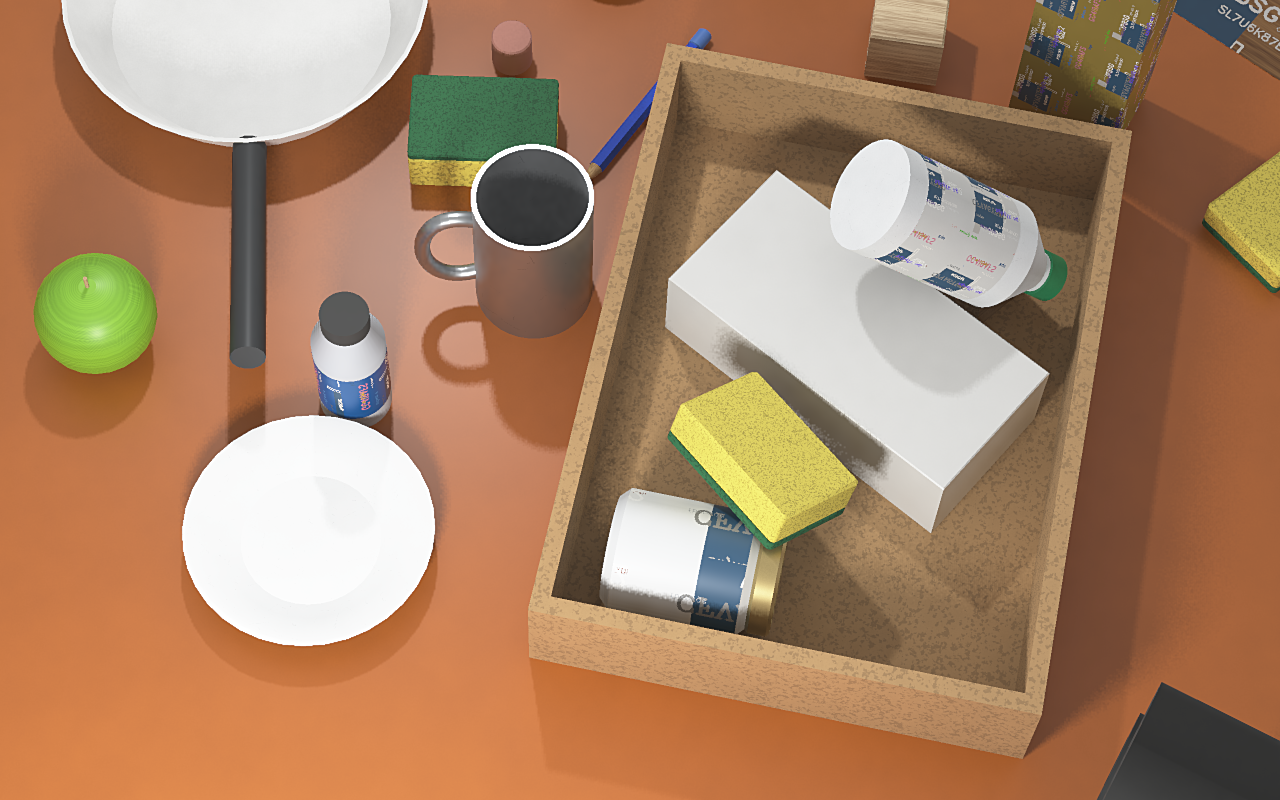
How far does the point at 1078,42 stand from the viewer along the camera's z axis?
1.777 meters

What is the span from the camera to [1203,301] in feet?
5.995

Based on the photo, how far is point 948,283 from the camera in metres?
1.715

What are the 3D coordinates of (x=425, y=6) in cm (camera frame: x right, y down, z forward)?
(-14.0, -25.8, 186.0)

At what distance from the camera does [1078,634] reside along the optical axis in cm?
172.2

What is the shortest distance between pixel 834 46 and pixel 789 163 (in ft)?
0.326

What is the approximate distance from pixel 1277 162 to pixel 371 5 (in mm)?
608

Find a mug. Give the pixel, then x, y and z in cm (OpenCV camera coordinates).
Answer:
(524,214), at (-7.3, -11.8, 180.4)

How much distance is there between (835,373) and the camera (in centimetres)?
172.1

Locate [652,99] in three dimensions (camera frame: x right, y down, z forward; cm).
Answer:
(0.8, -19.8, 187.4)

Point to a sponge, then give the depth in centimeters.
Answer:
[762, 460], 166.2 centimeters

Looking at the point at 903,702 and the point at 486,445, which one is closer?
the point at 903,702

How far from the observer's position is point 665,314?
1810 mm

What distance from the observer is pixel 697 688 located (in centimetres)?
169.4

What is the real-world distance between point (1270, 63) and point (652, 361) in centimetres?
145.6

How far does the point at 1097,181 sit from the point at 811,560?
0.321m

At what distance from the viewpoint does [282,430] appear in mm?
1749

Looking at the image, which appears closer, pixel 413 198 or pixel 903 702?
pixel 903 702
